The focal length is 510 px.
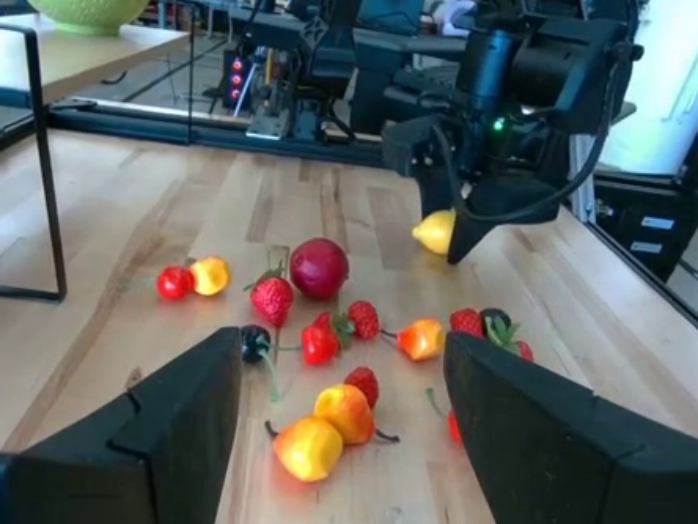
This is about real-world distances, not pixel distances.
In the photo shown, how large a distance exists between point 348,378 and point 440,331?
3.56 inches

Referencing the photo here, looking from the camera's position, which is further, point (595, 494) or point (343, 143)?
point (343, 143)

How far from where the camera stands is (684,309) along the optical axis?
20.69 inches

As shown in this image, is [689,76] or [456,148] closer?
[456,148]

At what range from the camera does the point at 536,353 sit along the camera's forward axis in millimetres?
414

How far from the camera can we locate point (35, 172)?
0.53 m

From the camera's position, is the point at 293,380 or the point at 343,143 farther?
the point at 343,143

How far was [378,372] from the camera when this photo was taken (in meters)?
0.35

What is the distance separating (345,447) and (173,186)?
384mm

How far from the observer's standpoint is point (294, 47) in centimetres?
65.6

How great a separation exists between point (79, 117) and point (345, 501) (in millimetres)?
639

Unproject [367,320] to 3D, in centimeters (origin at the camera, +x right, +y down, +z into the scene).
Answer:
(1.2, 4.3, 38.4)

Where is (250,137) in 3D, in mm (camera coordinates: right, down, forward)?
(-142, -177, 715)

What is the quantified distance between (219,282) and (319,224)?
0.17 meters

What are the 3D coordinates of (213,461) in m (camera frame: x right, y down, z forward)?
(-0.023, 0.033, 0.083)

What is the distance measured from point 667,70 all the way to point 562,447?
1.04 m

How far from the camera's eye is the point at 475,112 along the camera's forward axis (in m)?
0.40

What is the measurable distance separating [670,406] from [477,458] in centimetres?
36.7

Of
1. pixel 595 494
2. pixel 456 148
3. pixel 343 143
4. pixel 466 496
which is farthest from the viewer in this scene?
pixel 343 143

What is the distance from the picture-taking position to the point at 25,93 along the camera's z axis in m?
0.29

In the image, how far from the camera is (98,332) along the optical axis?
1.095 feet

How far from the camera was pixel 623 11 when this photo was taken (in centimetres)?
36.9

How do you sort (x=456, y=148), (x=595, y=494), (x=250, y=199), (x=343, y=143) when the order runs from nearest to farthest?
(x=595, y=494) → (x=456, y=148) → (x=250, y=199) → (x=343, y=143)
